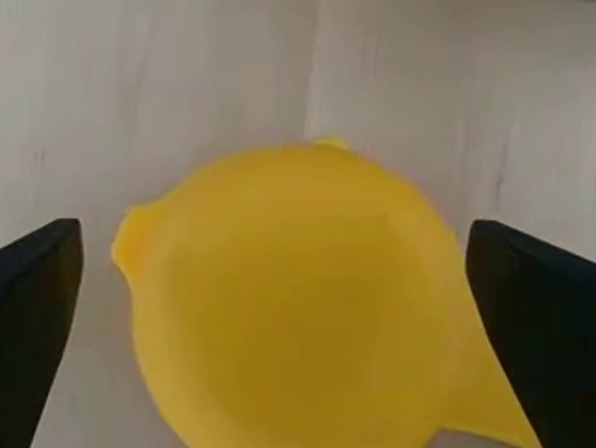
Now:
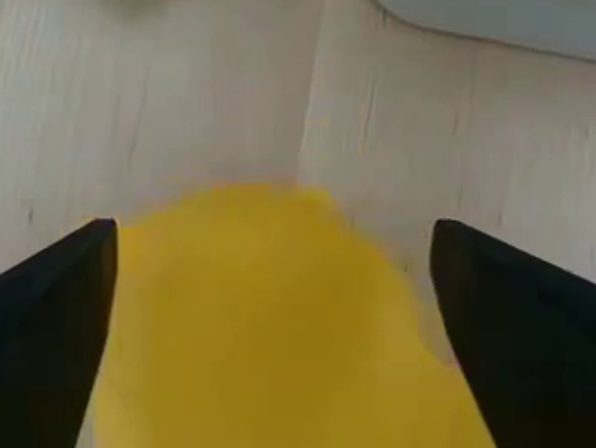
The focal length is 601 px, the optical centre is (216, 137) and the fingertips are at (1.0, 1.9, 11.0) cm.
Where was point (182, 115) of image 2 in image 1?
[189, 65]
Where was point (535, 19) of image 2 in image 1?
out of view
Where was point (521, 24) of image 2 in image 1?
out of view
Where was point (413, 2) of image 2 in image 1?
out of view
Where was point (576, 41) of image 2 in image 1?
out of view
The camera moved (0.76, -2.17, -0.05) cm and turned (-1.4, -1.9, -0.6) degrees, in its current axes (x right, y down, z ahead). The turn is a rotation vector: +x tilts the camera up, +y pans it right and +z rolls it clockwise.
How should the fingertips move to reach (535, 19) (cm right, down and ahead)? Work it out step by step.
Same point in image 1: out of view, so can't triangulate
Depth ≈ 14.8 cm
Right of the camera = (x − centre x) × depth ÷ focal length = (535 − 216) × 14.8 ÷ 601 = 7.9 cm
Down from the camera = (y − centre y) × depth ÷ focal length = (19 − 137) × 14.8 ÷ 601 = -2.9 cm
Offset = (right, down, depth) − fingertips = (7.9, -2.9, 14.8) − (1.0, 1.9, 11.0) = (6.9, -4.8, 3.8) cm
Is that point where the fingertips would close? no
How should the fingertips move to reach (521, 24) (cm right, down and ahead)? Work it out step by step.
Same point in image 1: out of view, so can't triangulate
Depth ≈ 15.5 cm
Right of the camera = (x − centre x) × depth ÷ focal length = (521 − 216) × 15.5 ÷ 601 = 7.9 cm
Down from the camera = (y − centre y) × depth ÷ focal length = (24 − 137) × 15.5 ÷ 601 = -2.9 cm
Offset = (right, down, depth) − fingertips = (7.9, -2.9, 15.5) − (1.0, 1.9, 11.0) = (6.9, -4.8, 4.5) cm
Is that point where the fingertips would close? no
